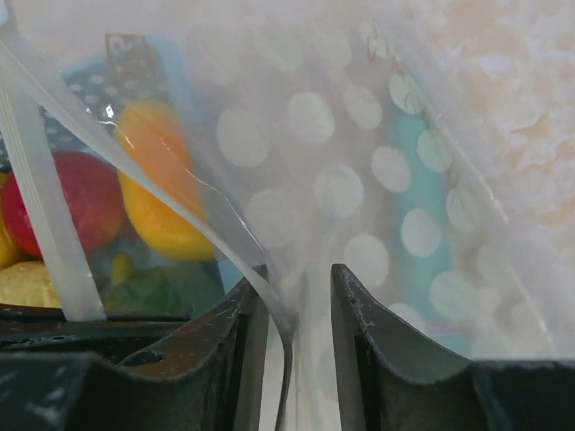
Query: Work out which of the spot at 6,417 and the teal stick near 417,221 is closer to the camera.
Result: spot at 6,417
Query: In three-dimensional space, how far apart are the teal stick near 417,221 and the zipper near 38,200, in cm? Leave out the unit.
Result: 22.1
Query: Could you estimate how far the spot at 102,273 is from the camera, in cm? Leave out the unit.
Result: 28.0
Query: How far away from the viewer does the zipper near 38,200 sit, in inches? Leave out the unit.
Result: 5.8
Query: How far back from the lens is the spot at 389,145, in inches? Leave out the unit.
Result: 11.8
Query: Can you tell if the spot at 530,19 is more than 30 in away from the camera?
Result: No.
